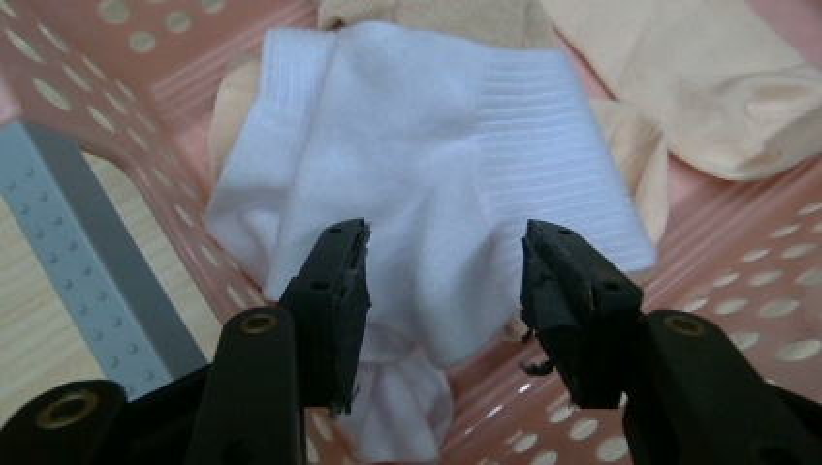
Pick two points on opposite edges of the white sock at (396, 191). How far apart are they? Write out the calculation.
True size ≈ 11.9 cm
Edge pixels: (245, 267), (583, 99)
Size in pixels = √((583 - 245)² + (267 - 99)²) = 377 px
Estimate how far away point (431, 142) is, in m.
0.12
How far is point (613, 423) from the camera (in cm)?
11.9
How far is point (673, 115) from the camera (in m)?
0.17
